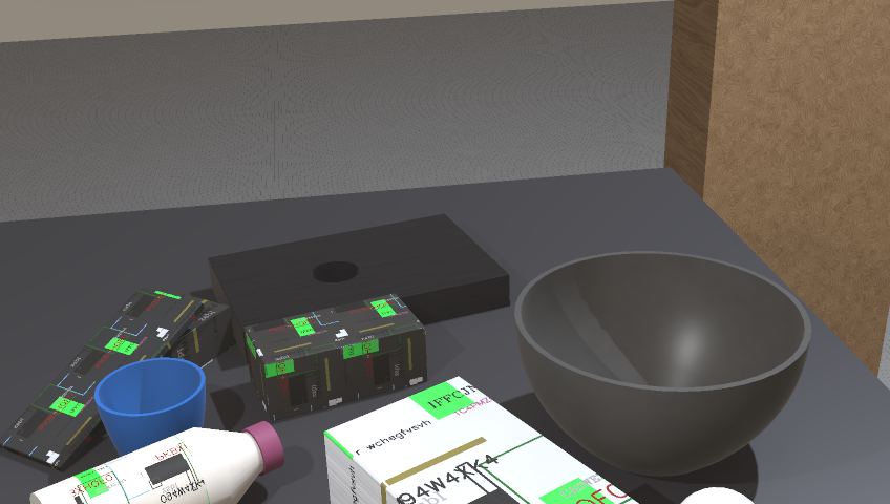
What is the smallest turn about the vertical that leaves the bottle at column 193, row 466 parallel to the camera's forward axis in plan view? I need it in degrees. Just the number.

53

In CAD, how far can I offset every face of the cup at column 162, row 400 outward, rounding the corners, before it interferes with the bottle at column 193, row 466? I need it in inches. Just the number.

0.7

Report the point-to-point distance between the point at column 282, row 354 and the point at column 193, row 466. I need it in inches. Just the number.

5.1

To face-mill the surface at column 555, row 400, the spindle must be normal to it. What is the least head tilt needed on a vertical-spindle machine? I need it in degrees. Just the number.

74

